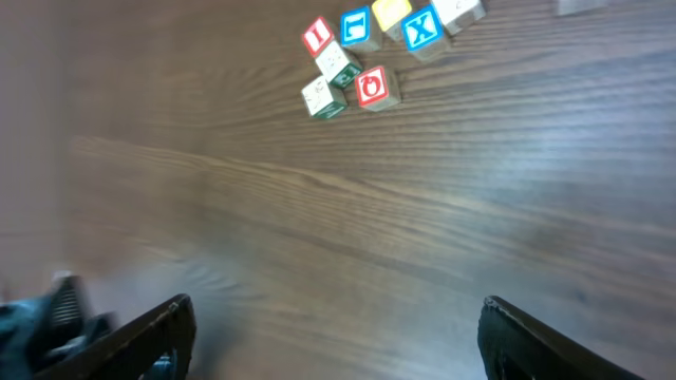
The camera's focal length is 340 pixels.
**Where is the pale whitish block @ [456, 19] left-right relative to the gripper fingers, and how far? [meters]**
0.096 m right.

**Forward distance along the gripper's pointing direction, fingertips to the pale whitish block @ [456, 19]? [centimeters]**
23.2 cm.

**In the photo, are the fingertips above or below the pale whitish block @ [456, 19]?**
Below.

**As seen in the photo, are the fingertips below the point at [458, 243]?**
Yes.

